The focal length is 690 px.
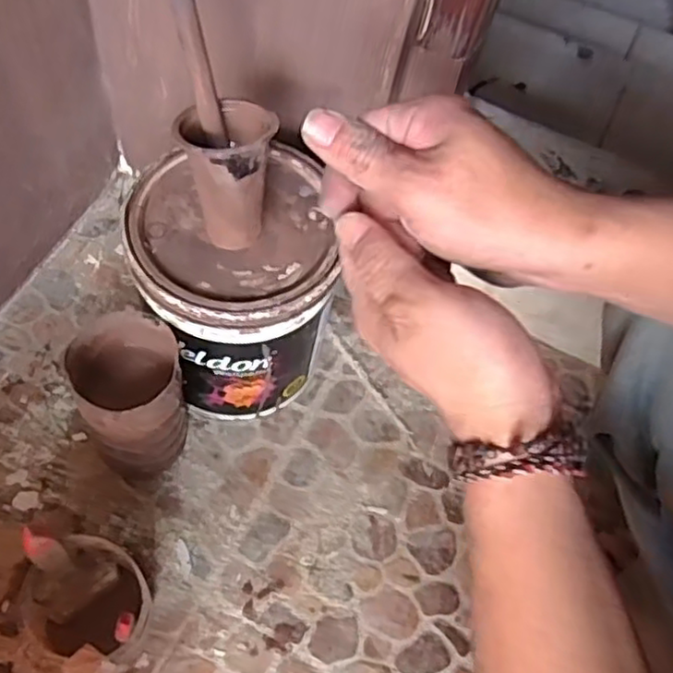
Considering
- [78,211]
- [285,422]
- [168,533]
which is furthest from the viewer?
[78,211]

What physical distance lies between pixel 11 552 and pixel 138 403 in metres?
0.205

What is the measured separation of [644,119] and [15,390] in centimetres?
82.0

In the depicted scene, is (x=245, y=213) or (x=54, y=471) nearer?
(x=245, y=213)

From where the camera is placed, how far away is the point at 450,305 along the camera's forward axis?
0.888 ft

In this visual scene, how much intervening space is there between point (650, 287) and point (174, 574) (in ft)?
1.486

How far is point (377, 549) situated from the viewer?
62.8 centimetres

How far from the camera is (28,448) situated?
62.1cm

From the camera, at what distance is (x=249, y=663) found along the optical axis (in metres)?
0.563

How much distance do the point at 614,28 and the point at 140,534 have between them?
1.150 m

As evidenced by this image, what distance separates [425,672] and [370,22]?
0.518m

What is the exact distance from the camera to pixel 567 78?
3.055 ft

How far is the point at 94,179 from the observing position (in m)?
0.742

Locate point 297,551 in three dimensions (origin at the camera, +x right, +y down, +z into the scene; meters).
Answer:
(-0.037, 0.191, 0.614)

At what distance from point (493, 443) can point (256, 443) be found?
41.5cm

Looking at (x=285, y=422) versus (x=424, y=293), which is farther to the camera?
(x=285, y=422)

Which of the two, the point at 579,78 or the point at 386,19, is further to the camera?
the point at 579,78

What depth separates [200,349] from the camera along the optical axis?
1.801 ft

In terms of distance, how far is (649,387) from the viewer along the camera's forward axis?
0.391 meters

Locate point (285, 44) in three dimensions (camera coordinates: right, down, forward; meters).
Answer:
(-0.044, -0.237, 0.556)

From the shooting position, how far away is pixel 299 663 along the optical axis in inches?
22.42

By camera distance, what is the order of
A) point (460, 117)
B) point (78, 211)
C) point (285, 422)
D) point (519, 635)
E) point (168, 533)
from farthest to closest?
point (78, 211), point (285, 422), point (168, 533), point (460, 117), point (519, 635)

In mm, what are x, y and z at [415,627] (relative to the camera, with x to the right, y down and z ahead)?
(64, 247, 601)
